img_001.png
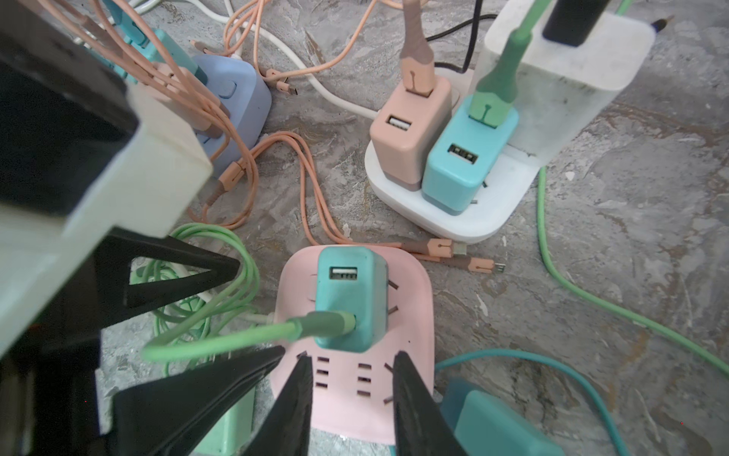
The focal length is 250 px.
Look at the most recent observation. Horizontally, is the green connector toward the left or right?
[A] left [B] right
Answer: B
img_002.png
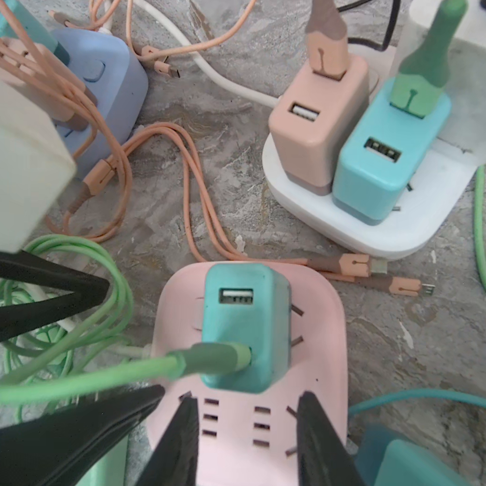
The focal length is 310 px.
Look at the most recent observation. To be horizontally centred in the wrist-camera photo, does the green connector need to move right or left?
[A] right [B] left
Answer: B
